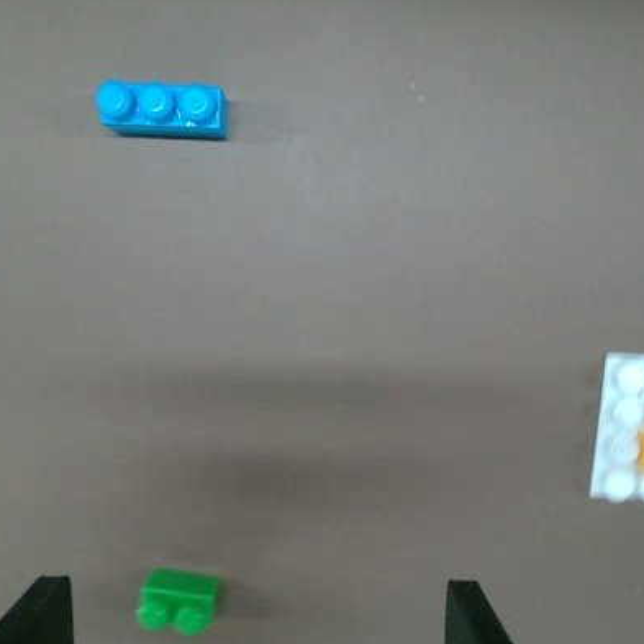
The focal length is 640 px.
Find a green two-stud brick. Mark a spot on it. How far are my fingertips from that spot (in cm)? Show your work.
Where the fingertips would meet: pixel (261, 594), depth ≈ 16.4 cm
Green two-stud brick: pixel (174, 597), depth ≈ 54.6 cm
Forward = object depth - fingertip depth = 54.6 - 16.4 = 38.2 cm
Right of the fingertips ≈ -9.9 cm
Down from the fingertips ≈ 14.7 cm
Total distance = sqrt(forward^2 + right^2 + down^2) = sqrt(38.2^2 + (-9.9)^2 + 14.7^2) = 42.1 cm
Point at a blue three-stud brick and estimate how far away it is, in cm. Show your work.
Position in the image: (135, 108)
Opposite edges: (98, 107), (226, 112)
Span in the image = sqrt((226 - 98)^2 + (112 - 107)^2) = 128 px
Real span ≈ 9.6 cm
Distance from the camera = focal length * real span / span in the image = 640 * 9.6 / 128 = 48.0 cm
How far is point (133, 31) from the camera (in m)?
0.52
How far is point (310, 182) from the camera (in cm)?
53.2
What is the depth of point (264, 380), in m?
0.56
